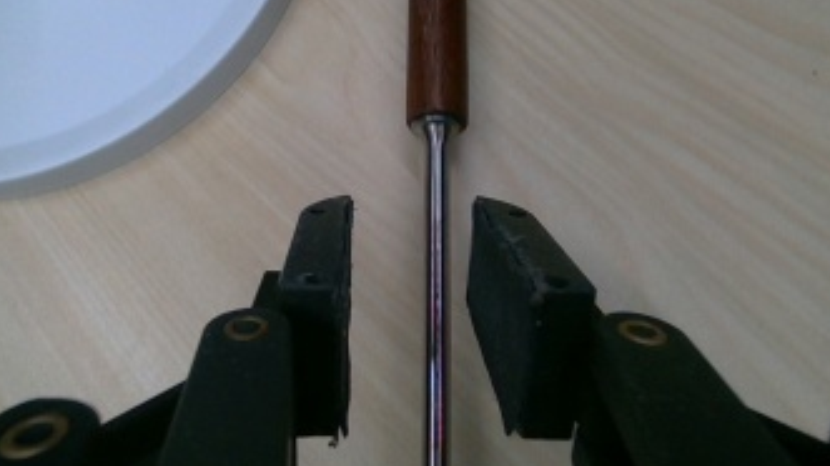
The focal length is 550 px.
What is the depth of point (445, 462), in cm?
10.8
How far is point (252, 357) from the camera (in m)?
0.06
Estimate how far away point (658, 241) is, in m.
0.15
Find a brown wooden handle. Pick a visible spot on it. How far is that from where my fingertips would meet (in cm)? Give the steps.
Where the fingertips would meet: pixel (400, 231), depth ≈ 11.2 cm
Brown wooden handle: pixel (437, 66), depth ≈ 15.2 cm
Ahead = object depth - fingertip depth = 15.2 - 11.2 = 4.0 cm
Right of the fingertips ≈ 1.3 cm
Down from the fingertips ≈ -4.4 cm
Total distance = sqrt(ahead^2 + right^2 + down^2) = sqrt(4.0^2 + 1.3^2 + (-4.4)^2) = 6.1 cm
